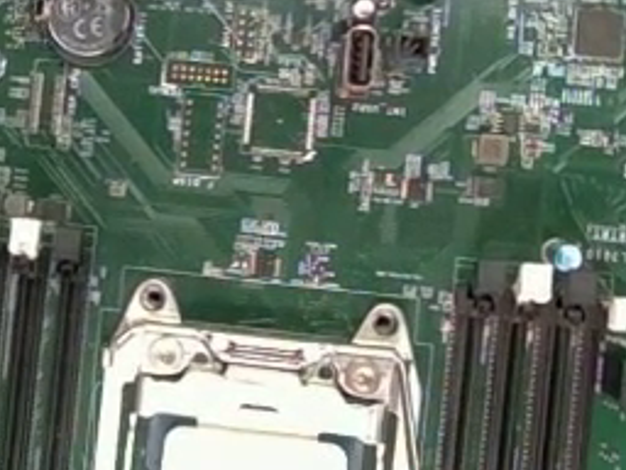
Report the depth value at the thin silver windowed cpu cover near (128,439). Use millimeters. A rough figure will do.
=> Around 228 millimetres.
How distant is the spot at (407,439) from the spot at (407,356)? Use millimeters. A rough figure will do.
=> About 19 millimetres apart.
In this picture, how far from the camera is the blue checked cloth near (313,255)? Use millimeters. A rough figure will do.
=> I can't see the blue checked cloth here.
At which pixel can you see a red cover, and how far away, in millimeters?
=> This image doesn't seem to have a red cover in it.
